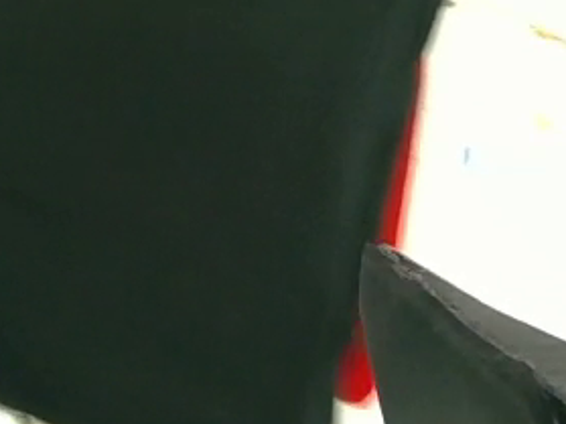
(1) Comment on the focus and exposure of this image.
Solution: The image is blurry, with the white area overexposed and the dark area showing little detail.
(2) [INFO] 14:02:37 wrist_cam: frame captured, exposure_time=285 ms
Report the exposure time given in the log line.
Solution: 285 ms
(3) Does the gap between the lens and the point @ (55,106) exceed 400 mm? Return a boolean.
Solution: False
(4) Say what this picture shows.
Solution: A large, very dark surface fills most of the view, with a strip of red beside it, a dark grey object at the lower right and a bright white area behind.
(5) Which is the far one, the surface at (61,159) or the surface at (556,102)?
Solution: surface at (556,102)
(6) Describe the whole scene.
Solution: A big, nearly black shape covers the left and middle of the view, and a narrow red strip shows along its right edge. A dark grey object with a worn-looking edge comes in from the lower right. Behind them is a bright white surface with a few faint coloured marks.
